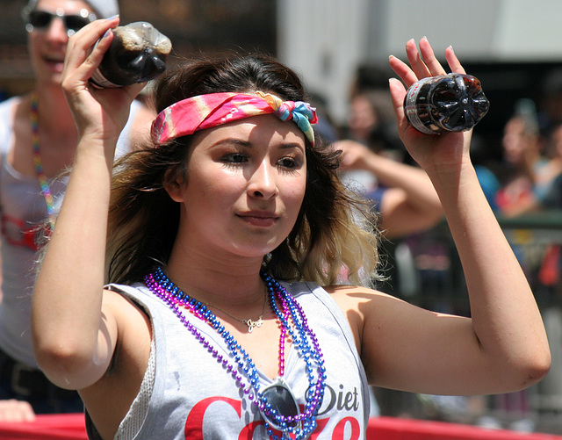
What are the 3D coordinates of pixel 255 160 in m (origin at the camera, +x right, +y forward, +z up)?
(-0.07, 3.92, 0.16)

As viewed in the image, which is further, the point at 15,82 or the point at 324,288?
the point at 15,82

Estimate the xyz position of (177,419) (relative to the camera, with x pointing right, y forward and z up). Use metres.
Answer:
(-0.25, 3.53, -0.48)

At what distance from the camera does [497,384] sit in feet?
13.2

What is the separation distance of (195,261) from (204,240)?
0.27 ft

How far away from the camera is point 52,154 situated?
628cm

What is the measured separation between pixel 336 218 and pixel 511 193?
8306 millimetres

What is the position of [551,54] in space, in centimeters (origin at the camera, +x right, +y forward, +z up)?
(374, 2036, 229)

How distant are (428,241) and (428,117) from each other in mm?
6573

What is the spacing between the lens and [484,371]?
13.1 ft

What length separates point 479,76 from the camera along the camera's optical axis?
21.3m

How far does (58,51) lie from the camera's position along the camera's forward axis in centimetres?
637

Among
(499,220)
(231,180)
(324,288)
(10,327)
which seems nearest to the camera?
(231,180)

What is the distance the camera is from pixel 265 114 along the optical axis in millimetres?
4027

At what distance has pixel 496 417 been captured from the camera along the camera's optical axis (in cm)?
1040

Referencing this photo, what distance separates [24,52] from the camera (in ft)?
79.9

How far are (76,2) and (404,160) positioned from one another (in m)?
6.26

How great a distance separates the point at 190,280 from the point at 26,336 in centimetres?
206

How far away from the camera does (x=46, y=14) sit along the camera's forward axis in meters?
6.36

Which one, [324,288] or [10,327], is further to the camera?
[10,327]

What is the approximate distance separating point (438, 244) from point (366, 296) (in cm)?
604

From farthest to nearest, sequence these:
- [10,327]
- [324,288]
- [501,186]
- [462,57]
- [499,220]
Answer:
[462,57] > [501,186] > [499,220] > [10,327] > [324,288]

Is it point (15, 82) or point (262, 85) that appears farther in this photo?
point (15, 82)
